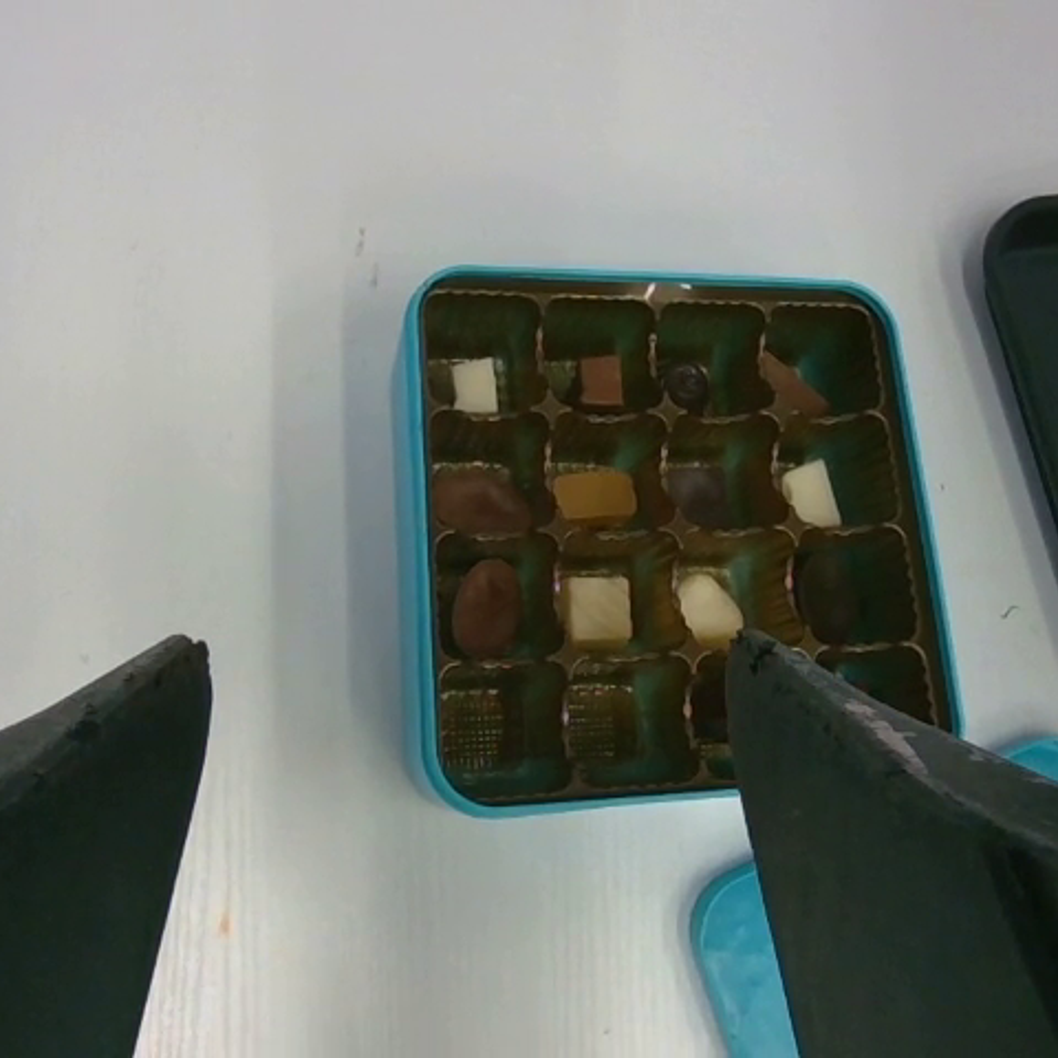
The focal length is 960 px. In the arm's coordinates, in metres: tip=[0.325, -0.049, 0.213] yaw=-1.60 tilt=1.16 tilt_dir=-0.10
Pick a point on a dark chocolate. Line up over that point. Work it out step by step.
Dark chocolate: at (486, 616)
Where the gripper would land: (388, 736)
Gap right in the image ≈ 0.033 m
Gap up in the image ≈ 0.040 m
Image right, in the arm's axes = (cos(yaw), sin(yaw)) = (cos(-1.60), sin(-1.60)) = (-0.029, -1.000)
Image up, in the arm's axes = (-sin(yaw), cos(yaw)) = (1.000, -0.029)
Move = gap right × image right + gap up × image up = 0.033 × (-0.029, -1.000) + 0.040 × (1.000, -0.029) = (0.039, -0.034) m
New position = tip + move = (0.325, -0.049) + (0.039, -0.034) = (0.364, -0.083) m
Length of the move = √(0.039² + (-0.034)²) = 0.052 m
Lined up to begin with (within 0.02 m)? 0.052 ≥ 0.02, so no
